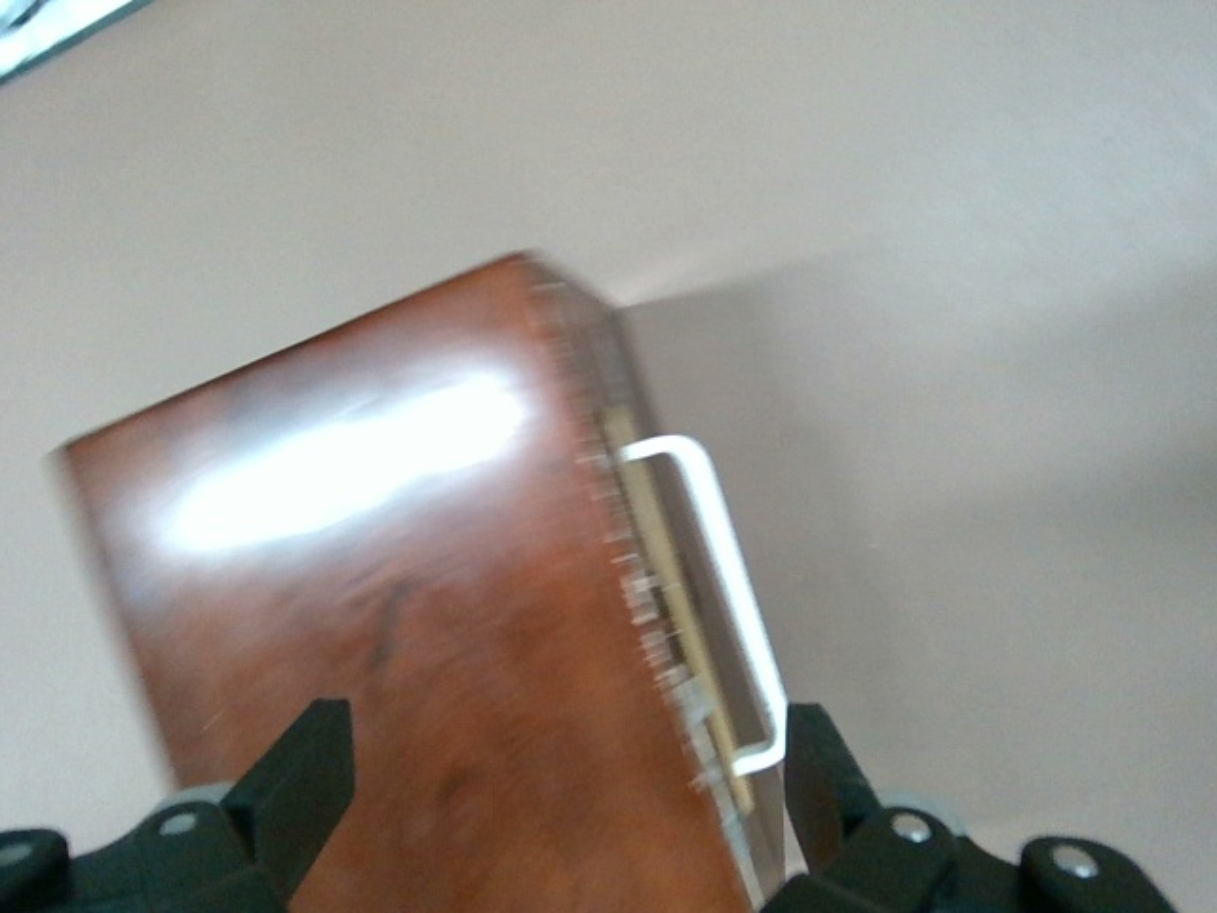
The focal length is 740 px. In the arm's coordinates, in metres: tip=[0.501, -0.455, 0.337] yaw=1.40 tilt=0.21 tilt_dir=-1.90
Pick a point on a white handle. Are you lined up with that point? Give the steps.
White handle: pixel (691, 457)
Spot straight below the gripper: (668, 586)
Gap right in the image ≈ 0.008 m
Gap up in the image ≈ 0.055 m
Image right, in the arm's axes = (cos(yaw), sin(yaw)) = (cos(1.40), sin(1.40)) = (0.170, 0.985)
Image up, in the arm's axes = (-sin(yaw), cos(yaw)) = (-0.985, 0.170)
Move = gap right * image right + gap up * image up = 0.008 * (0.170, 0.985) + 0.055 * (-0.985, 0.170) = (-0.053, 0.017) m
Target = tip + move = (0.501, -0.455) + (-0.053, 0.017) = (0.448, -0.438) m
Length of the move = sqrt((-0.053)^2 + 0.017^2) = 0.056 m
Lined up (within 0.02 m)? 0.056 >= 0.02, so no
